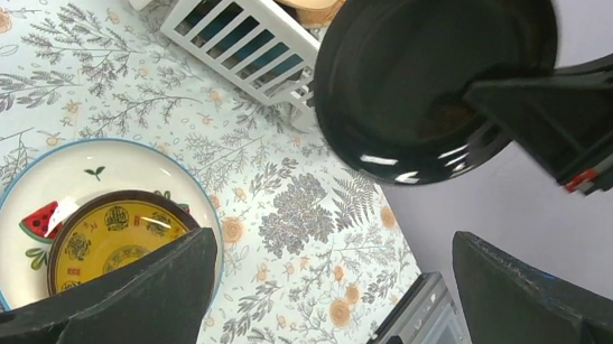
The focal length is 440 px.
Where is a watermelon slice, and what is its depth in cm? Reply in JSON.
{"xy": [35, 224], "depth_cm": 35.8}
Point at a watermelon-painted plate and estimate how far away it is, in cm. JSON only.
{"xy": [77, 172], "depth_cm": 39.4}
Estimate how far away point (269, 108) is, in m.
0.633
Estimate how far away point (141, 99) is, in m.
0.486
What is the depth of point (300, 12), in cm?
53.5
